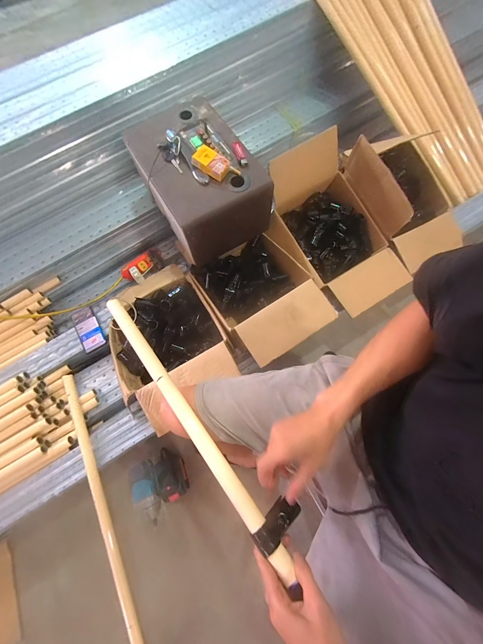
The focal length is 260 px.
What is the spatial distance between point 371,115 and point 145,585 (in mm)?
1954

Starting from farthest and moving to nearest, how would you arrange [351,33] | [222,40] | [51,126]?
[351,33]
[222,40]
[51,126]

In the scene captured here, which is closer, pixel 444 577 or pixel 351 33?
pixel 444 577

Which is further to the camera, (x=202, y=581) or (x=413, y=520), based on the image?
(x=202, y=581)

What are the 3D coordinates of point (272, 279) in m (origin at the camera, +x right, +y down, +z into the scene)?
(0.103, -0.142, 0.877)

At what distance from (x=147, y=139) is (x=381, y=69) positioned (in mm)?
883

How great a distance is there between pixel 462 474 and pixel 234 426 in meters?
0.30

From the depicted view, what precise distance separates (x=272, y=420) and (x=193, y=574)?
68.8 centimetres

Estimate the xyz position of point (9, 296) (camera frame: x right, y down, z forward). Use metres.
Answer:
(-0.777, -0.084, 0.871)

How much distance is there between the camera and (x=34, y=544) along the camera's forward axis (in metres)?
0.79

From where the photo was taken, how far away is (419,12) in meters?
0.93

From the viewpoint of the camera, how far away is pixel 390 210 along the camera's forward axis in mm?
857

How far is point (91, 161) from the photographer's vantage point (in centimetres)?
86.7

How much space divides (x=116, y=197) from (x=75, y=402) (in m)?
0.71

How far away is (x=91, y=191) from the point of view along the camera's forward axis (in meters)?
0.94

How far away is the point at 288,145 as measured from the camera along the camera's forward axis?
1.05m

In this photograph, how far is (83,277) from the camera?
98.8 cm

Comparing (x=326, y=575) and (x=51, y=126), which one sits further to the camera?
(x=51, y=126)

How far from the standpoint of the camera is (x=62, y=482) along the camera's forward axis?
726mm

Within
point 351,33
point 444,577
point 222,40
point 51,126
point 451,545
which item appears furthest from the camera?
point 351,33

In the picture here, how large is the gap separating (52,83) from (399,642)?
1431mm

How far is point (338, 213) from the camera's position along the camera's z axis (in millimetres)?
911

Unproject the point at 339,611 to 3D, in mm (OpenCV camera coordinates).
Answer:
(147, 432, 389)
